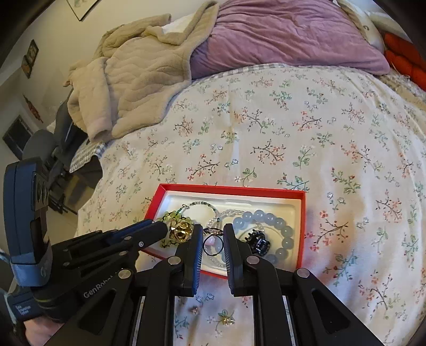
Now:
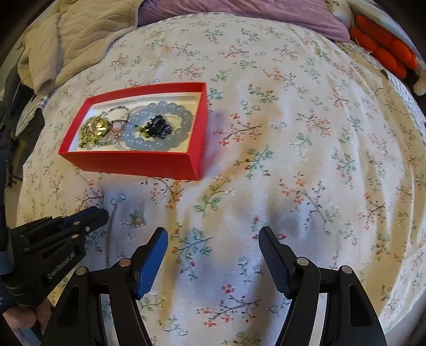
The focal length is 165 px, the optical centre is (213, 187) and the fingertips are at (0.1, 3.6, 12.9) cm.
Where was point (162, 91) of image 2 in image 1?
[254, 194]
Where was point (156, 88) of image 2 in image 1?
[247, 190]
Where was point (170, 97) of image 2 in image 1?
[264, 203]
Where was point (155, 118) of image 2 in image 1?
[255, 235]
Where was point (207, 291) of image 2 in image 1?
out of view
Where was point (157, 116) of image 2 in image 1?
[257, 232]
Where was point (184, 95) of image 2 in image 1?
[281, 203]
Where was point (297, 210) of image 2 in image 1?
[368, 306]
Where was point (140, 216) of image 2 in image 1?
[230, 316]
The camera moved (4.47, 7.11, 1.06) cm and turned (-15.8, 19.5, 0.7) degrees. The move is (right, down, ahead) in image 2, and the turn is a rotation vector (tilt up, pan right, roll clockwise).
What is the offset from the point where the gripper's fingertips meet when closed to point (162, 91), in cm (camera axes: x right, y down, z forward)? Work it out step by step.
Match in image 1: (254, 194)
Lens distortion: too large to triangulate
Estimated depth ≈ 16.0 cm
Right of the camera ≈ -6.0 cm
Down from the camera ≈ -11.1 cm
From the fingertips = (right, down, depth) - fingertips = (-6.0, -11.1, 16.0) - (0.1, 3.6, 12.9) = (-6.1, -14.7, 3.1) cm
Between the fingers? no
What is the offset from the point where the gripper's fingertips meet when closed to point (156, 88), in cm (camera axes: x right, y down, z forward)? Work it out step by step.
Match in image 1: (247, 190)
Lens distortion: too large to triangulate
Estimated depth ≈ 15.6 cm
Right of the camera ≈ -6.6 cm
Down from the camera ≈ -11.4 cm
From the fingertips = (right, down, depth) - fingertips = (-6.6, -11.4, 15.6) - (0.1, 3.6, 12.9) = (-6.7, -15.0, 2.7) cm
Between the fingers? no
